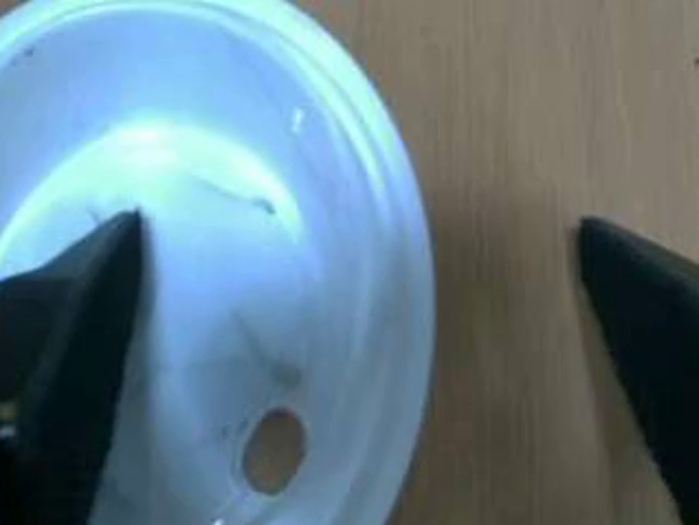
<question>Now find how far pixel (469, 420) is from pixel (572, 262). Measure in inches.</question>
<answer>Around 1.1 inches, point to point.</answer>
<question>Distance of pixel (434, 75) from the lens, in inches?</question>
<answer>About 5.2 inches.</answer>
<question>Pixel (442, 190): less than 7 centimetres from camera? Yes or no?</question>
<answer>no</answer>
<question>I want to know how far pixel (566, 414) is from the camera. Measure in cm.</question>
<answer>Roughly 11.8 centimetres.</answer>
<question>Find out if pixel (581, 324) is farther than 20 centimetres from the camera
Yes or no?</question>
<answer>no</answer>
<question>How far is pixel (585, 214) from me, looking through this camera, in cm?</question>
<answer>Depth: 12.7 centimetres.</answer>
